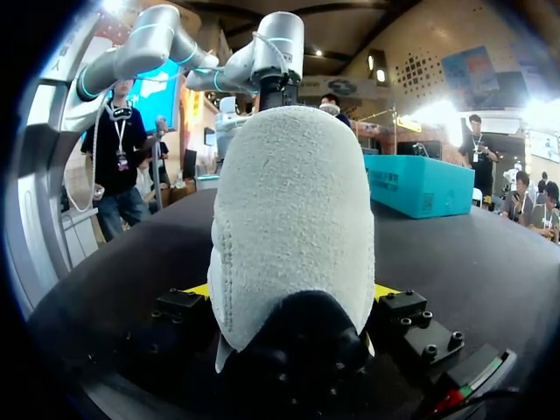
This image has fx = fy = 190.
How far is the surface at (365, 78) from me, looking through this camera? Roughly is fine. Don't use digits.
Four thousand seven hundred fifty-four millimetres.
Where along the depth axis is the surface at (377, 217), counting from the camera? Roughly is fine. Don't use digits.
Three hundred sixty-nine millimetres.
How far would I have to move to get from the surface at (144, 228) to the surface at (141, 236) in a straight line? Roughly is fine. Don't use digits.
Forty-nine millimetres.
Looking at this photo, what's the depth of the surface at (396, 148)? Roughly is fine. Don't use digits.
Five thousand two hundred sixty-four millimetres.
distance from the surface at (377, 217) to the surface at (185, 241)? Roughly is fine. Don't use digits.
Three hundred seventy-four millimetres.
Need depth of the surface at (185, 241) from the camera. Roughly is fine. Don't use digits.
Two hundred fifty-four millimetres.
